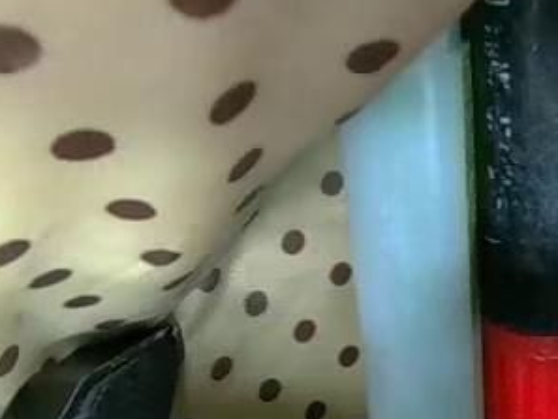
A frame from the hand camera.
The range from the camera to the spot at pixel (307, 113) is 0.07 metres.
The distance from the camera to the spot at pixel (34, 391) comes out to 0.08 metres.
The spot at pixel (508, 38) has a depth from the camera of 0.08 metres.
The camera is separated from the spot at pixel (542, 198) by 0.09 metres.
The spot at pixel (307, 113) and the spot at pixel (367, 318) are 0.03 metres apart.
